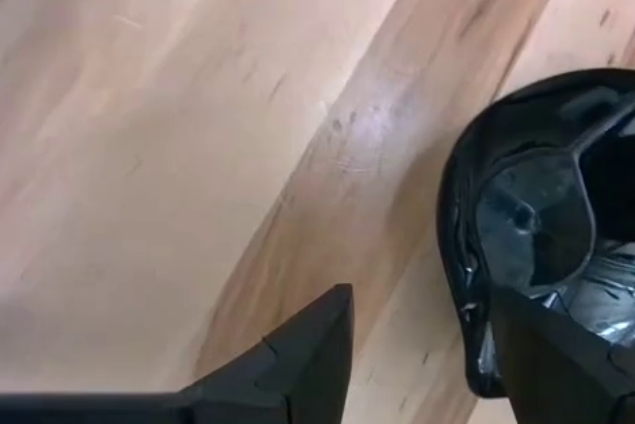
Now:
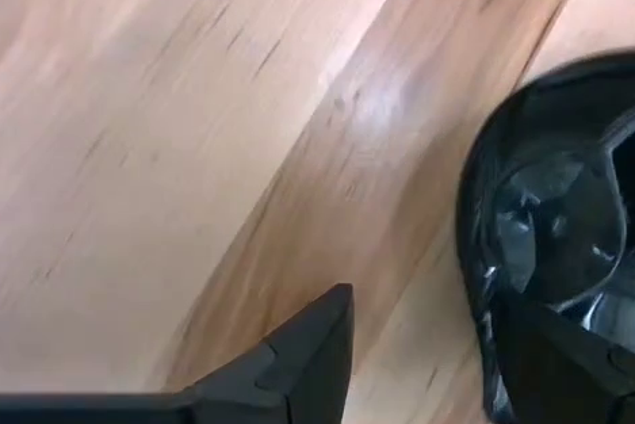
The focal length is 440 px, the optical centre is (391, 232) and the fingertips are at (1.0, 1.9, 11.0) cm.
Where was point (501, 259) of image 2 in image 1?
[482, 254]
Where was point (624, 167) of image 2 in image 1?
[590, 171]
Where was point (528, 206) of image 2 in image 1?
[505, 207]
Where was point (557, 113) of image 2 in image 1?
[526, 124]
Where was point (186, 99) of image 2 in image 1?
[208, 125]
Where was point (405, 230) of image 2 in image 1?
[397, 231]
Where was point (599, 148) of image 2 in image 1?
[566, 155]
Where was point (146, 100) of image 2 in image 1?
[176, 127]
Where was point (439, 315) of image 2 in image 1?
[429, 304]
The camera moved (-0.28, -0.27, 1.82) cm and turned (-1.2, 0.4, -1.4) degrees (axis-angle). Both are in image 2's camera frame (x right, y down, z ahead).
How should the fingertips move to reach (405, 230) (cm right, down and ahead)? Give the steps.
Match in image 1: (397, 231)
Lens distortion: small
Without the rotation = (397, 231) rotated by (1.2, -0.4, 1.4) degrees = (394, 222)
Shift in x = 394 - 405 = -11 px
Pixels from centre = 394 - 391 = 3 px
Depth = (focal length * move right - pixels from centre * move ahead) / shift = (440 * (-0.28) - 3 * 1.82) / (-11) = (-123.2 - 5.46) / (-11) = -128.66 / (-11) = 11.7 cm
Right of the camera = (x - centre x) * depth / focal length = (405 - 391) * 11.7 / 440 = 0.4 cm
Down from the camera = (y - centre y) * depth / focal length = (230 - 232) * 11.7 / 440 = -0.1 cm
Offset = (right, down, depth) - fingertips = (0.4, -0.1, 11.7) - (1.0, 1.9, 11.0) = (-0.6, -2.0, 0.7) cm
Would the fingertips close on that exact spot? maybe
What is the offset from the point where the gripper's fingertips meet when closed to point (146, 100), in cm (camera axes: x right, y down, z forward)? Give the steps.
Match in image 1: (176, 127)
Lens distortion: small
Without the rotation = (176, 127) rotated by (1.2, -0.4, 1.4) degrees = (174, 112)
Shift in x = 174 - 146 = 28 px
Pixels from centre = 174 - 391 = -217 px
Depth = (focal length * move right - pixels from centre * move ahead) / shift = (440 * (-0.28) - (-217) * 1.82) / 28 = (-123.2 - (-394.94)) / 28 = 271.74 / 28 = 9.7 cm
Right of the camera = (x - centre x) * depth / focal length = (146 - 391) * 9.7 / 440 = -5.4 cm
Down from the camera = (y - centre y) * depth / focal length = (100 - 232) * 9.7 / 440 = -2.9 cm
Offset = (right, down, depth) - fingertips = (-5.4, -2.9, 9.7) - (1.0, 1.9, 11.0) = (-6.4, -4.8, -1.3) cm
Would the fingertips close on that exact spot? no
